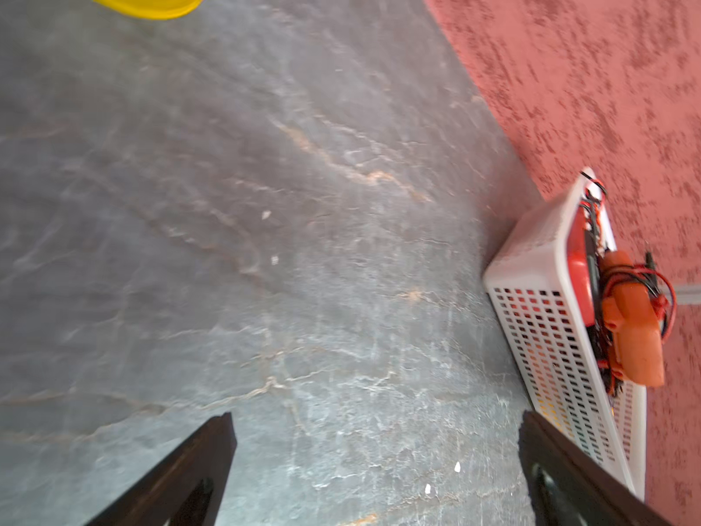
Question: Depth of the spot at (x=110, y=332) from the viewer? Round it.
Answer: I'd say 6in.

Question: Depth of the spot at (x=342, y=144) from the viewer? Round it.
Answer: I'd say 10in.

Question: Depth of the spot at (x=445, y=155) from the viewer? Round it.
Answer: I'd say 14in.

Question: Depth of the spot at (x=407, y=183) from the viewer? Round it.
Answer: I'd say 12in.

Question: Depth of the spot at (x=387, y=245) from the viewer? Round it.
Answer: I'd say 11in.

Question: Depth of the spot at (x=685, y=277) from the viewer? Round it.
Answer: I'd say 25in.

